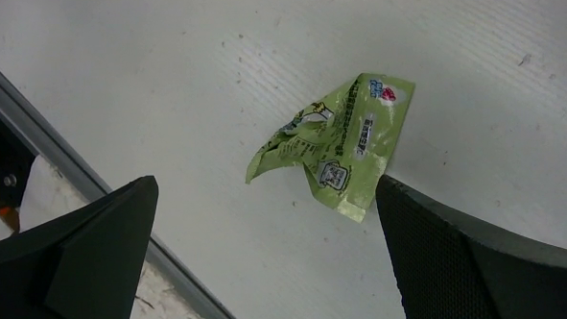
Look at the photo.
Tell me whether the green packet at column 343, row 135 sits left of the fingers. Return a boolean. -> false
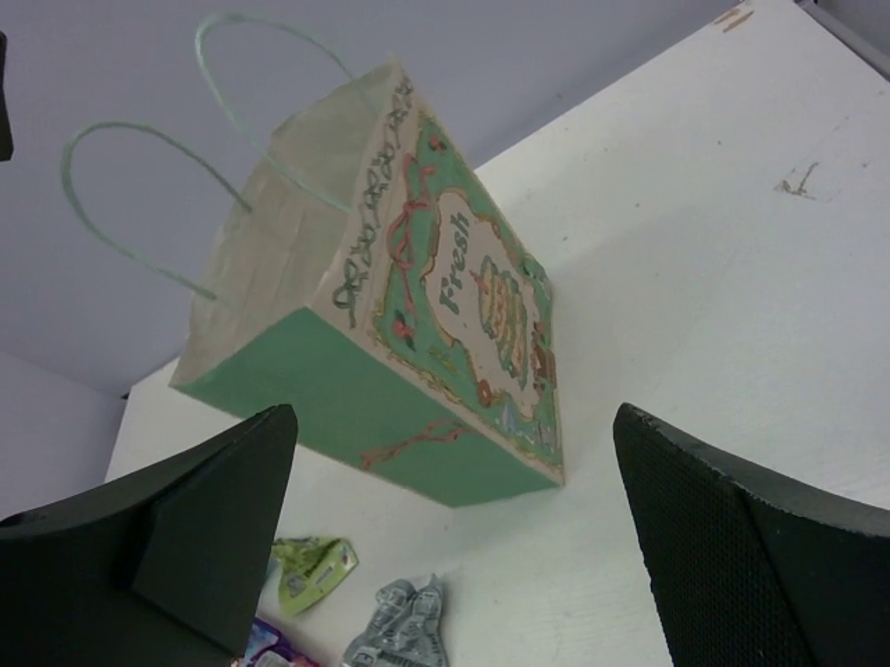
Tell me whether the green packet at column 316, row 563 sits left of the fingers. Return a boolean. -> true
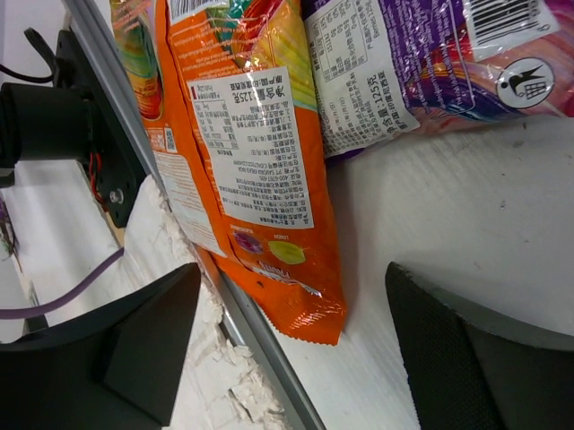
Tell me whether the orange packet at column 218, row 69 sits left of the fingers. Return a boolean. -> true
